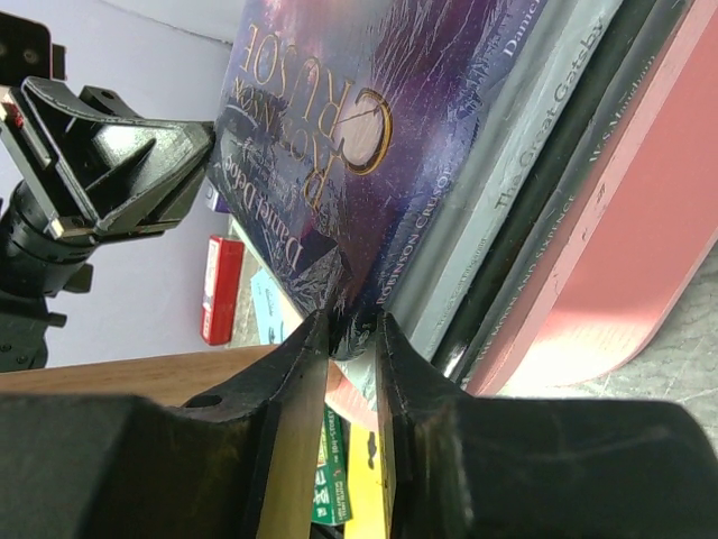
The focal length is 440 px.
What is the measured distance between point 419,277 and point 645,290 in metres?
0.21

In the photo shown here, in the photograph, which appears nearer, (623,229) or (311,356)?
(311,356)

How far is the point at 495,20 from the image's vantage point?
10.9cm

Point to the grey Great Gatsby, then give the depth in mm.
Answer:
(519,151), 125 mm

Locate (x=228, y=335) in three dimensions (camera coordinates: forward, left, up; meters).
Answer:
(0.774, 0.245, -0.119)

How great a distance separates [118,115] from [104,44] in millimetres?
568

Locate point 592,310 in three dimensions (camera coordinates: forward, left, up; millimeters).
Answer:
(298, -153, -29)

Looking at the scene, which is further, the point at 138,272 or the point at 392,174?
the point at 138,272

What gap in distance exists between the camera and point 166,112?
2.497 feet

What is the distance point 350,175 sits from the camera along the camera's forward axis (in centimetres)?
14.4

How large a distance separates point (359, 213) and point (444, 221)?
2.7 centimetres

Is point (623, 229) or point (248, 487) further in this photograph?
point (623, 229)

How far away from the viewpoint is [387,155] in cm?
13.3

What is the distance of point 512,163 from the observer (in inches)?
4.95

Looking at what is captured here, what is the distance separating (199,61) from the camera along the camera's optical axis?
31.26 inches

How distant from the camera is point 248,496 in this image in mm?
62

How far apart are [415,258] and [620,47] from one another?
0.08 meters

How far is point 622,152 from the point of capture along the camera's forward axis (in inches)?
5.49

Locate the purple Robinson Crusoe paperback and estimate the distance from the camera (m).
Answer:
[338, 135], 0.150 m
